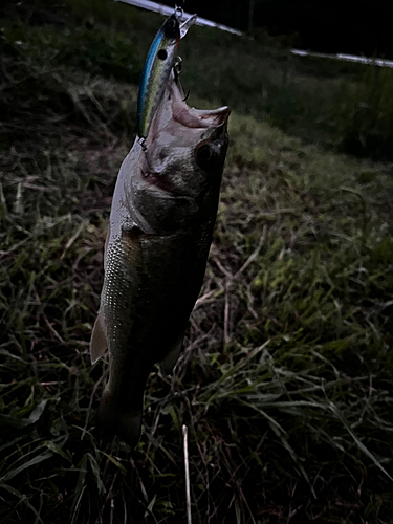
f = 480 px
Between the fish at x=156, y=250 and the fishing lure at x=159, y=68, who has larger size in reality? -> fish
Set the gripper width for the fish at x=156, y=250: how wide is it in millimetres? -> 82
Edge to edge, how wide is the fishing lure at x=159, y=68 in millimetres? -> 19
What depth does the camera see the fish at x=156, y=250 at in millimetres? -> 392
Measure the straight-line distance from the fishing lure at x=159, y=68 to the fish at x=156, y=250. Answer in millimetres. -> 138
